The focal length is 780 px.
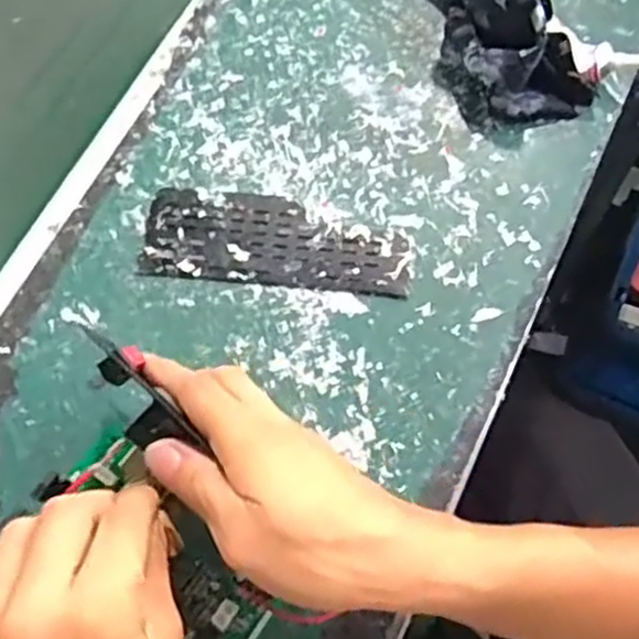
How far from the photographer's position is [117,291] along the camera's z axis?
45.1 centimetres

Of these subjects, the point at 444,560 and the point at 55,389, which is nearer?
the point at 444,560

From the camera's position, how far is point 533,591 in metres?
0.305

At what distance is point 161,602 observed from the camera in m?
0.319

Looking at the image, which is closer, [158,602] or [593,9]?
[158,602]

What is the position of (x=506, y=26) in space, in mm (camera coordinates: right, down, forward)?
(113, -176, 454)

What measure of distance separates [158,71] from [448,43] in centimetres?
18.9

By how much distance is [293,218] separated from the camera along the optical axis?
459 millimetres

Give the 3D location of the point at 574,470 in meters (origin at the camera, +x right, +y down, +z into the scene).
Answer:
(0.199, 0.118, 0.597)

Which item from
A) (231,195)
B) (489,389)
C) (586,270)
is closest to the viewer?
(489,389)

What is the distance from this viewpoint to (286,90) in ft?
1.614

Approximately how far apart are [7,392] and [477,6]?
0.355 meters

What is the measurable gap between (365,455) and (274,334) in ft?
0.277

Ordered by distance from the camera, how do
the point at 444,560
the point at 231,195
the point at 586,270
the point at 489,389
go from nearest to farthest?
the point at 444,560 → the point at 489,389 → the point at 231,195 → the point at 586,270

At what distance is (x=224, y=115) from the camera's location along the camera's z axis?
1.599ft

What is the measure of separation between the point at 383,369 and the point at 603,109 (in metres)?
0.220

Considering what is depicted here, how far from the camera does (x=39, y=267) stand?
46.0 centimetres

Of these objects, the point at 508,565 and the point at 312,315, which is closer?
the point at 508,565

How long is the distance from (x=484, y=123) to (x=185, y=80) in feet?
0.630

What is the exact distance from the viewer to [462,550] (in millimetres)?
307

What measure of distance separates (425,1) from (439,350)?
245 mm

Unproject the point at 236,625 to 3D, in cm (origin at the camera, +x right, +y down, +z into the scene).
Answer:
(-4.0, 14.9, 38.8)

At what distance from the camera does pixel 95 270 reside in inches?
17.98
